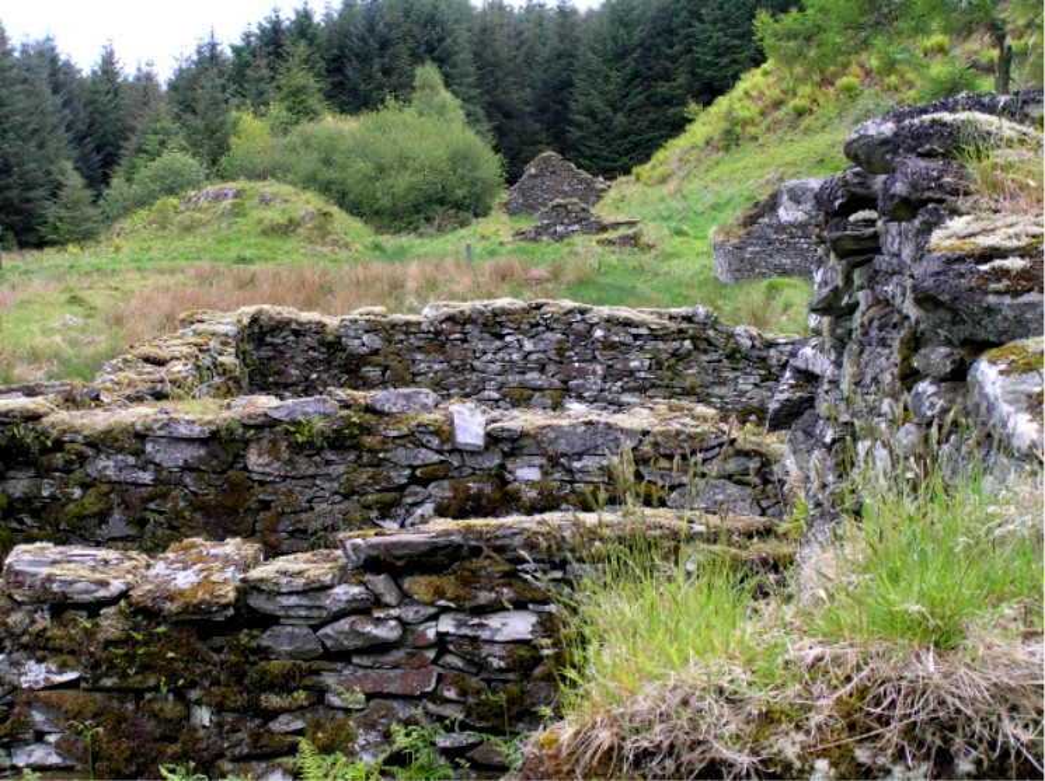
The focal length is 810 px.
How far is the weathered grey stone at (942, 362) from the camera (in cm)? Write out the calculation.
Endpoints: (911, 362), (966, 362)
Actual size ≈ 24.1 cm
Apparent size = 966 − 911 = 55 px
Distance from the camera = focal length × actual size / apparent size = 810 × 24.1 / 55 = 354.9 cm
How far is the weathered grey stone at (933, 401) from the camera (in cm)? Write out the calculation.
Endpoints: (909, 395), (962, 395)
Actual size ≈ 23.3 cm
Apparent size = 962 − 909 = 53 px
Distance from the camera = focal length × actual size / apparent size = 810 × 23.3 / 53 = 356.1 cm
